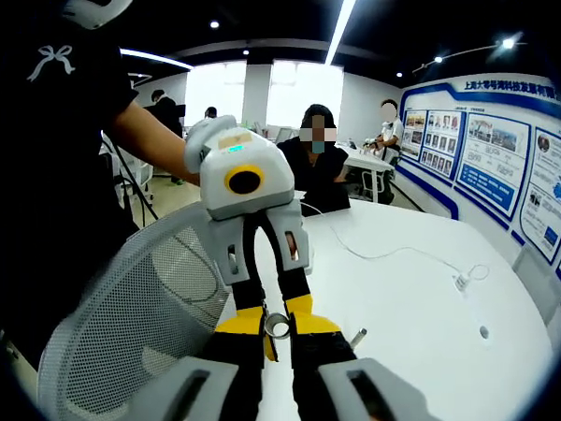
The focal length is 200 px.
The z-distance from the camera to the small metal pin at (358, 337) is 22.0cm.
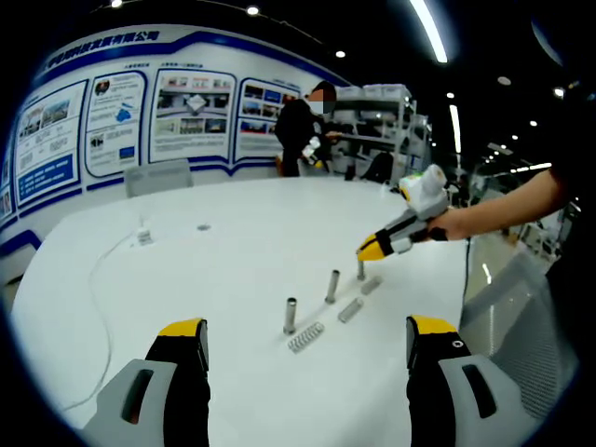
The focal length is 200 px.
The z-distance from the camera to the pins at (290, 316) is 22.0cm.
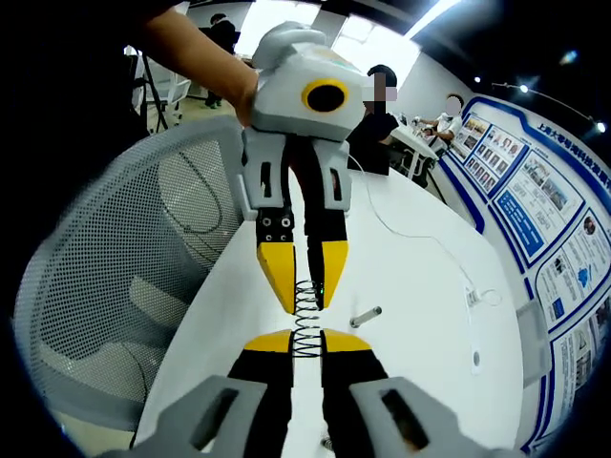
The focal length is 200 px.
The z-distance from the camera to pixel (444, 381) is 24.1cm.
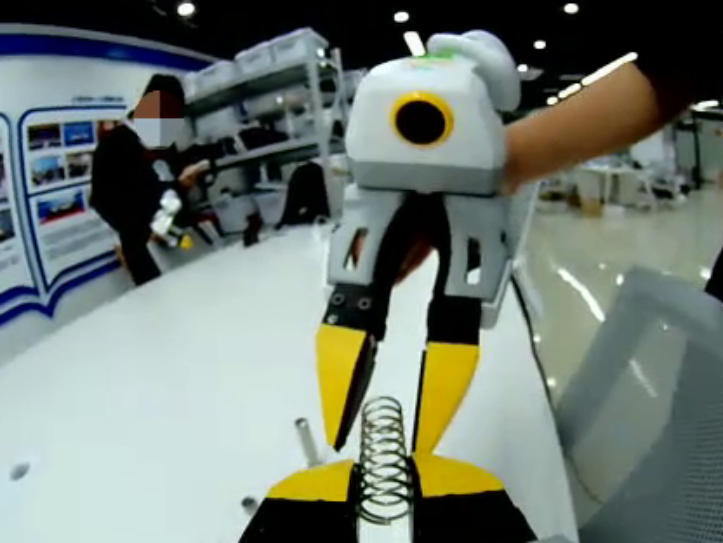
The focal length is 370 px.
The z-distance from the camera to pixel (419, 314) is 60.8cm.
